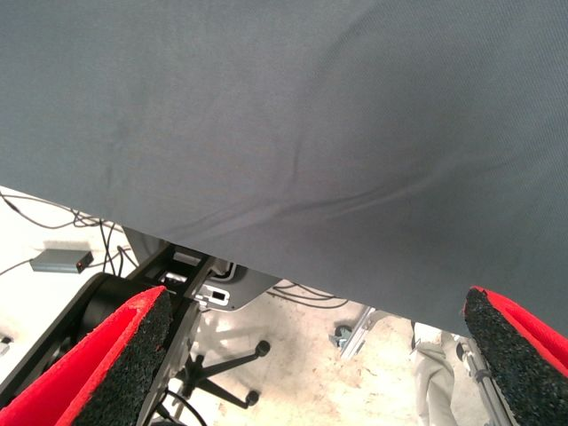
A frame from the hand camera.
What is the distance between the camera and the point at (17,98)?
21.1 centimeters.
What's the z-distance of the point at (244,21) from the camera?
17.7 centimeters.
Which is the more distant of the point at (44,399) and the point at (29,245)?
The point at (29,245).
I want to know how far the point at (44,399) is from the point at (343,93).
18.0 centimeters.
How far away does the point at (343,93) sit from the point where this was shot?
18.9 centimeters.
